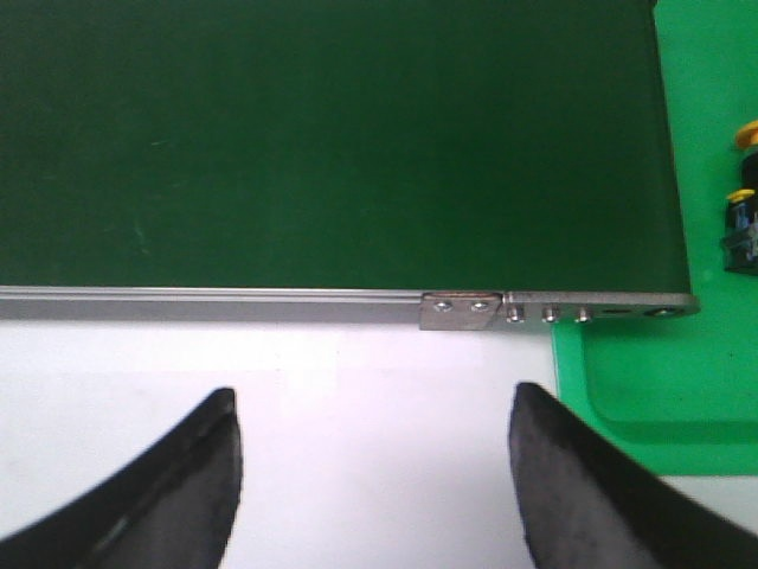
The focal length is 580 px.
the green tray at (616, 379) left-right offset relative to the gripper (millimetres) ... right by 118
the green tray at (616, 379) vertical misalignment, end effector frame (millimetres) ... down by 86
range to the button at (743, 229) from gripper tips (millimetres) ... 260
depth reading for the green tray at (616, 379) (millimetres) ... 298
